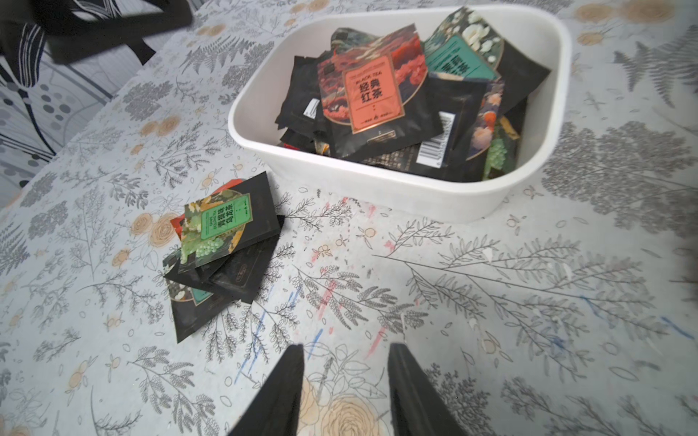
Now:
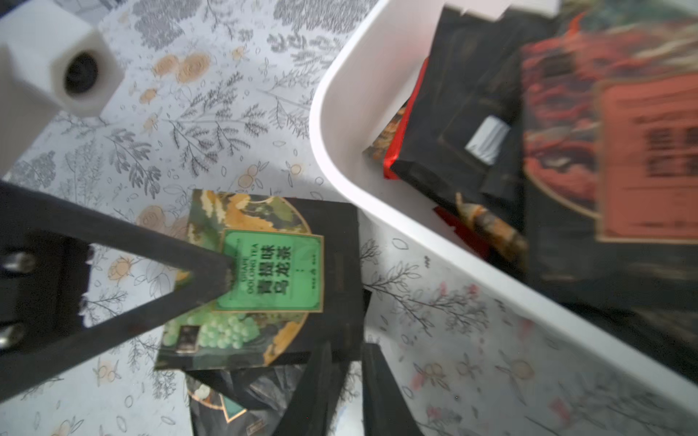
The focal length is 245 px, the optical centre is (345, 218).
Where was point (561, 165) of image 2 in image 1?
[336, 108]
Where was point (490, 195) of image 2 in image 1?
[316, 131]
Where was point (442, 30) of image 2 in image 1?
[296, 67]
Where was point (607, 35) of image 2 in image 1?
[345, 53]
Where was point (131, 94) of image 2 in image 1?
[124, 151]
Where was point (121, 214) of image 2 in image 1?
[120, 225]
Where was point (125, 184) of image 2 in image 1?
[122, 206]
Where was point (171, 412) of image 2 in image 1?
[162, 328]
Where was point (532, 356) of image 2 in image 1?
[374, 224]
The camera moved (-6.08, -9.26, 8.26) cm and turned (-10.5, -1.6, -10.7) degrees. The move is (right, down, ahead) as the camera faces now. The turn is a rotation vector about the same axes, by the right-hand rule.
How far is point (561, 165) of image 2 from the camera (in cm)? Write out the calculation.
Same point in image 1: (336, 108)
Lens distortion: small, but non-square pixels can throw off triangulation
Depth ≈ 8.7 cm
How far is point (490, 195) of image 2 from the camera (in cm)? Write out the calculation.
Same point in image 1: (316, 131)
Lens distortion: small
Corrected for the turn = (316, 131) rotated by (10.5, 1.6, 10.7) degrees = (343, 73)
Parallax in x = 343 - 490 = -147 px
Pixels from centre = 343 - 345 = -2 px
Depth = (focal length · move right - pixels from centre · move ahead) / parallax = (245 · (-6.08) - (-2) · 8.26) / (-147) = (-1489.6 - (-16.52)) / (-147) = -1473.08 / (-147) = 10.0 cm
